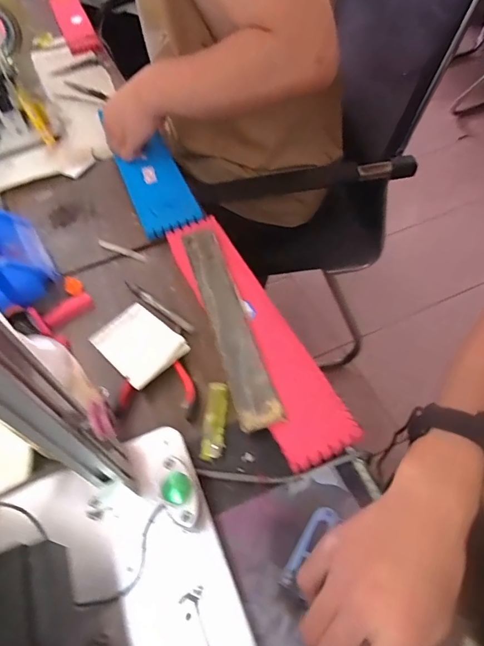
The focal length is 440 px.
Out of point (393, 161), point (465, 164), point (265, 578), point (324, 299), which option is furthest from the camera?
point (465, 164)

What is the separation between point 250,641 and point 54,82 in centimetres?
99.3

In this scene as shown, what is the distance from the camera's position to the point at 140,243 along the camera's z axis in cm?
59.5

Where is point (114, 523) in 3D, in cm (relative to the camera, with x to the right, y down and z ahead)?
(-10.8, 17.0, 37.2)

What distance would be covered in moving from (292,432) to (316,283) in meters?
1.077

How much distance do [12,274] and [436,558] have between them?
0.491 meters

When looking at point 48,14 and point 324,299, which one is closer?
point 48,14

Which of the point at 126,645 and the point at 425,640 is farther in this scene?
the point at 126,645

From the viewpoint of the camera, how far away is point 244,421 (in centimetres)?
41.9

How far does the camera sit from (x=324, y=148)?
0.786 m

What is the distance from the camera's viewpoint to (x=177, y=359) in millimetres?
471

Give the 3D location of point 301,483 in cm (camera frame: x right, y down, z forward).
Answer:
(5.3, 14.4, 39.3)

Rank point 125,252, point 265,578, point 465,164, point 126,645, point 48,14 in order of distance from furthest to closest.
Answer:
point 465,164, point 48,14, point 125,252, point 265,578, point 126,645

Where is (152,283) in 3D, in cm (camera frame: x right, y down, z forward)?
(-11.2, -5.0, 55.2)

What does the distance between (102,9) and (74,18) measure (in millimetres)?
381

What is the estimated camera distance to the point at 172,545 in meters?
0.360

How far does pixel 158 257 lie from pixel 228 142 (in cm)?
28.5

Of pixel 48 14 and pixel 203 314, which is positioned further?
pixel 48 14

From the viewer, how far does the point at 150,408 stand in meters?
0.454

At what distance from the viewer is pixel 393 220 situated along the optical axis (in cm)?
159.2

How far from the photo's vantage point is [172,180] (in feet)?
2.125

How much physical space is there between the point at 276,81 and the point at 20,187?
426 mm

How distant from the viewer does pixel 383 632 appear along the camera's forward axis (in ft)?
0.832
